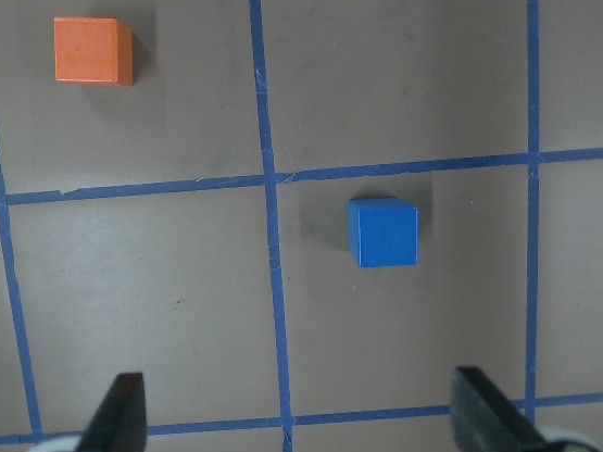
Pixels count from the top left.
From this camera angle, which side of the orange block at (x=92, y=46) should you search to find the blue block at (x=384, y=225): left or right?
A. left B. right
B

If the image were rotated 90 degrees counterclockwise, would the orange block at (x=92, y=46) be below or above the blue block at (x=384, y=225)?
A. above B. below
B

